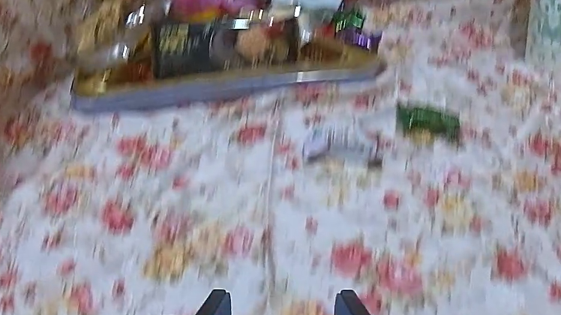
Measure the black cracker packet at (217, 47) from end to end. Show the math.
Physical size: about 13.7 cm
Endpoints: (152, 50), (298, 44)
Size in the image = sqrt((298 - 152)^2 + (50 - 44)^2) = 146 px
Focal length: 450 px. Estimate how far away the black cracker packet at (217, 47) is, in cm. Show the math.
Depth = focal length * physical size / size in the image = 450 * 13.7 / 146 = 42.2 cm
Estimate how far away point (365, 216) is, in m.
0.31
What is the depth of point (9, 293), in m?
0.26
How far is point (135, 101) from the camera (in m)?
0.39
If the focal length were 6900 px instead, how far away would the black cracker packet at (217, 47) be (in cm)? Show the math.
Depth = focal length * physical size / size in the image = 6900 * 13.7 / 146 = 647.5 cm
